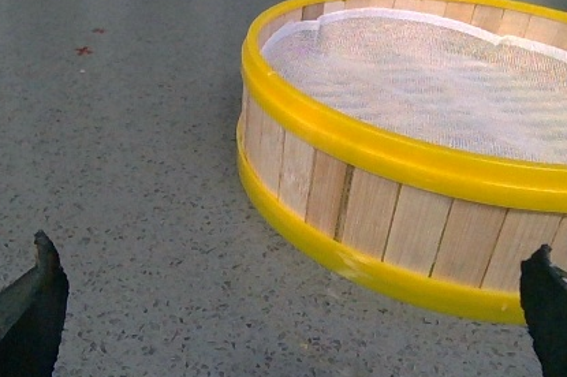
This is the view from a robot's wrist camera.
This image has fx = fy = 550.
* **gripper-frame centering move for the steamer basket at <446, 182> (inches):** right 2.3, down 1.0
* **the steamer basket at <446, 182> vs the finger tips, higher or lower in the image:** higher
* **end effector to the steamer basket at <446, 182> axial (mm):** 74
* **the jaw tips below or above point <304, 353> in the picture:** above
